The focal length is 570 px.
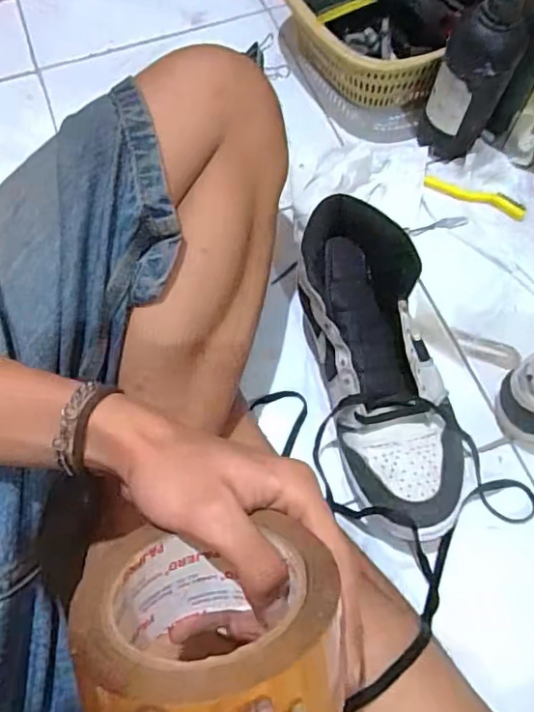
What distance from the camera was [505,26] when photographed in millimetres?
491

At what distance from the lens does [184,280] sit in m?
0.392

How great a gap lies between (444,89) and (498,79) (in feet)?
0.162

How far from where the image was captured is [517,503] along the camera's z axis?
476mm

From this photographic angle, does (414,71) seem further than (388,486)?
Yes

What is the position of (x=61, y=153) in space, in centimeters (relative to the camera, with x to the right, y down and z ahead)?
(-14.3, -14.1, 39.2)

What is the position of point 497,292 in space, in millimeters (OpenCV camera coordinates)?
(225, -63, 555)

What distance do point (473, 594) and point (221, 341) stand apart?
0.909 feet

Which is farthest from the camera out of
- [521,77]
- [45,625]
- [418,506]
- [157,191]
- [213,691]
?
[521,77]

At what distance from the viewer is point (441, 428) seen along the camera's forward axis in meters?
0.465

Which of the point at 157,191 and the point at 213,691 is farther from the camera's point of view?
the point at 157,191

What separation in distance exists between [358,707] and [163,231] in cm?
30.7

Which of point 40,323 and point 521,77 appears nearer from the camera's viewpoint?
point 40,323

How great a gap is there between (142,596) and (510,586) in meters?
0.324

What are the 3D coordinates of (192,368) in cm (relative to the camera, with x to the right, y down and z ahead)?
(-5.3, 0.8, 40.8)

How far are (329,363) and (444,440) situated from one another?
0.110m

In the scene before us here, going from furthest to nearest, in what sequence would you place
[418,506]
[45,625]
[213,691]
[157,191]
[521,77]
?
[521,77], [418,506], [157,191], [45,625], [213,691]

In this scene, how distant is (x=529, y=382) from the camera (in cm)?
43.8

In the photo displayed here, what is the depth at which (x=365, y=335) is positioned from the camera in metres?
0.457

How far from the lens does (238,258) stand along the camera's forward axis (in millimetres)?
425

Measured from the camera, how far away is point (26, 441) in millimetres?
298

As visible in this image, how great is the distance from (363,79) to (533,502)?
444 millimetres

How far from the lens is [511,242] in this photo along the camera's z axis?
1.868 feet
